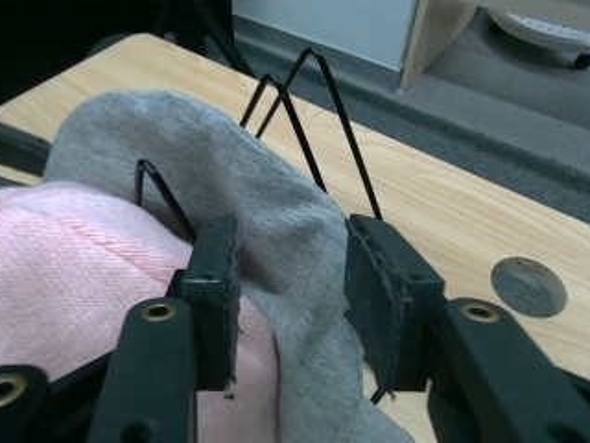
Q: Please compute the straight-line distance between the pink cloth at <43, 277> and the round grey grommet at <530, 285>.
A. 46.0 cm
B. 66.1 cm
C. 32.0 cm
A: C. 32.0 cm
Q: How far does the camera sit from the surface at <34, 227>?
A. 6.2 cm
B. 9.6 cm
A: B. 9.6 cm
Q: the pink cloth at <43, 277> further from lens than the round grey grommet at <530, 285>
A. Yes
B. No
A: B. No
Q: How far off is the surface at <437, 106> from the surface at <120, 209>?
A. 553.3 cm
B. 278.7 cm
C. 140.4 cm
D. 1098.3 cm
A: C. 140.4 cm
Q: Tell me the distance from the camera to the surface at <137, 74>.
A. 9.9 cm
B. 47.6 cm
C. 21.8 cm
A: B. 47.6 cm
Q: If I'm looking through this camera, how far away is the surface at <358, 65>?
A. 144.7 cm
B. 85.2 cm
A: A. 144.7 cm
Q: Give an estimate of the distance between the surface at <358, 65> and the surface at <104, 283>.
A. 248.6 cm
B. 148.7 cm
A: B. 148.7 cm
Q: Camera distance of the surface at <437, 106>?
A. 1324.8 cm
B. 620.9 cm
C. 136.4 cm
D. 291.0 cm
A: C. 136.4 cm
